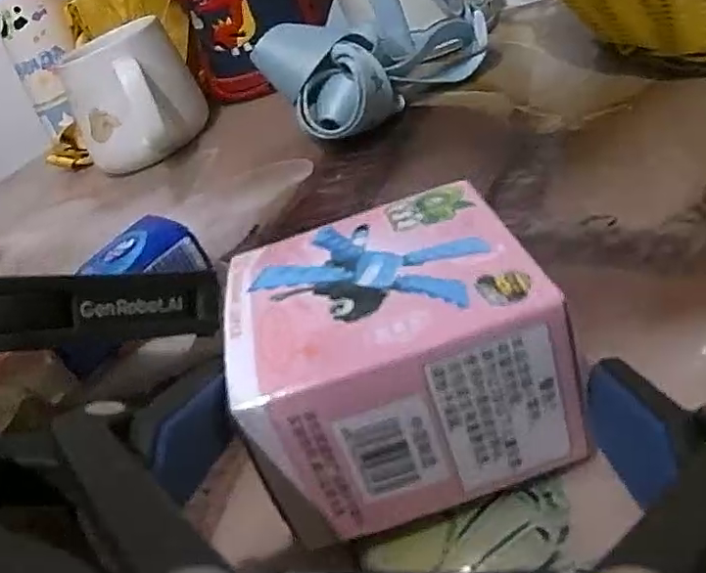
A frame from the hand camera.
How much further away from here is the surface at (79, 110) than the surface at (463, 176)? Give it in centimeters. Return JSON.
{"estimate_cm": 14.1}
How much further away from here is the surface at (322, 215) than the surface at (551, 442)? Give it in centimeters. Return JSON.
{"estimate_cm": 16.6}
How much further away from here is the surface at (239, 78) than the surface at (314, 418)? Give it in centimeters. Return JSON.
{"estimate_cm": 34.7}
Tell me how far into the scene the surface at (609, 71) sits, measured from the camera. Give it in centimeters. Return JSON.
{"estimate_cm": 31.1}
